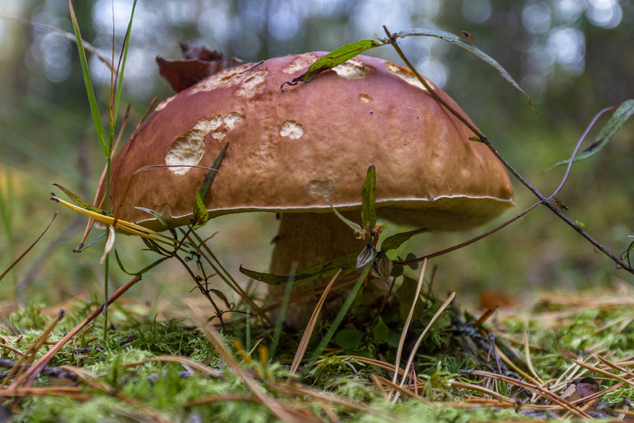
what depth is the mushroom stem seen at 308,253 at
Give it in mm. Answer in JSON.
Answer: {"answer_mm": 202}
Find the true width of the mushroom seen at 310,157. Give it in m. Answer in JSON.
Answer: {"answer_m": 0.119}
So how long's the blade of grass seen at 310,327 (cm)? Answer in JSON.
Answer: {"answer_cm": 4.1}
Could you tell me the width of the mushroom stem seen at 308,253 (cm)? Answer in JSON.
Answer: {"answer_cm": 3.3}
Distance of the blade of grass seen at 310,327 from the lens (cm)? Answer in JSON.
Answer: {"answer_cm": 17.7}
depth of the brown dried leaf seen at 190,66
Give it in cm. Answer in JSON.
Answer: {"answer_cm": 20.2}
